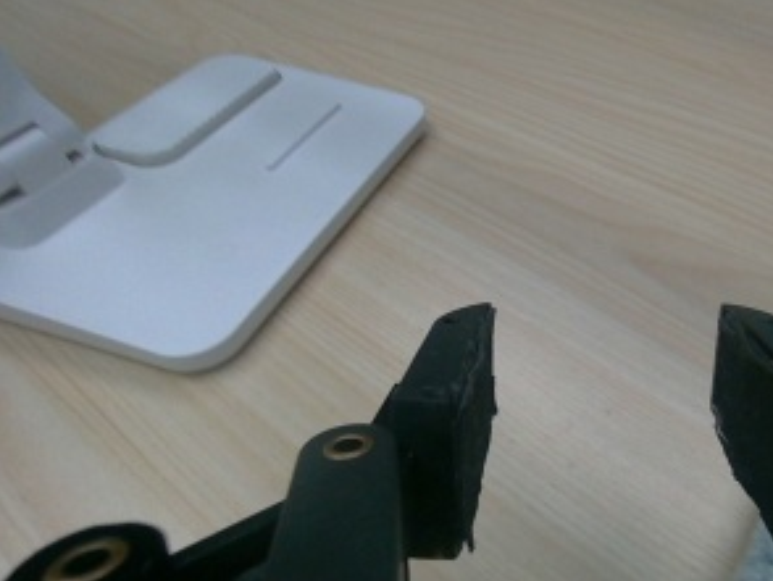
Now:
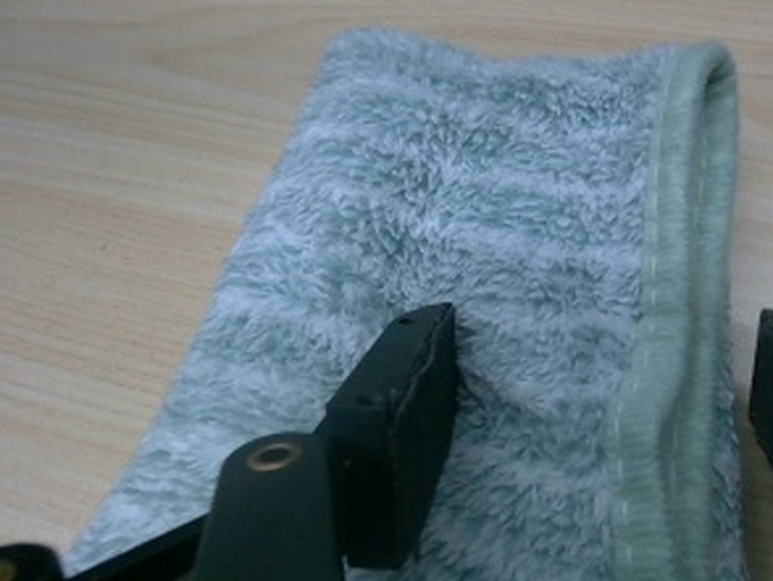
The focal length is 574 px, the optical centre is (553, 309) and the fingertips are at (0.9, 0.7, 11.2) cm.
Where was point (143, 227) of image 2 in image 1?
[638, 407]
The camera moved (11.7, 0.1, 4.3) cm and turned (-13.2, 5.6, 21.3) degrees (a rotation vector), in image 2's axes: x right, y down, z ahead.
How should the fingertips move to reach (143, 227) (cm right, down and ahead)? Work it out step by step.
Match in image 1: (638, 407)
Lens distortion: small
Without the rotation = (638, 407) rotated by (13.2, -5.6, -21.3) degrees = (587, 250)
Parallax in x = 587 - 143 = 444 px
Pixels from centre = 587 - 553 = 34 px
Depth = (focal length * move right - pixels from centre * move ahead) / parallax = (574 * 11.7 - 34 * 4.3) / 444 = (6715.8 - 146.2) / 444 = 6569.6 / 444 = 14.8 cm
Right of the camera = (x - centre x) * depth / focal length = (143 - 553) * 14.8 / 574 = -10.6 cm
Down from the camera = (y - centre y) * depth / focal length = (227 - 309) * 14.8 / 574 = -2.1 cm
Offset = (right, down, depth) - fingertips = (-10.6, -2.1, 14.8) - (0.9, 0.7, 11.2) = (-11.5, -2.8, 3.6) cm
Between the fingers? no
